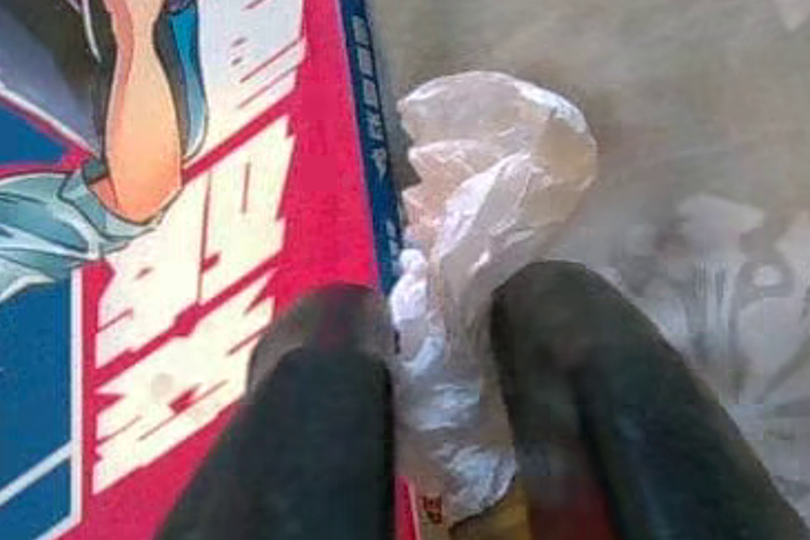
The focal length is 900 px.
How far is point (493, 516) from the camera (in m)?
0.12
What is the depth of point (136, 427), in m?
0.13
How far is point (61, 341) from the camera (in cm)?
14.0
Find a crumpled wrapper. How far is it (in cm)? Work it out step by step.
Pixel: (478, 241)
Endpoints: (477, 513), (501, 74)
Span in the image = sqrt((501 - 477)^2 + (513 - 74)^2) = 440 px
True span ≈ 6.4 cm
Distance from the camera = focal length * true span / span in the image = 900 * 6.4 / 440 = 13.1 cm
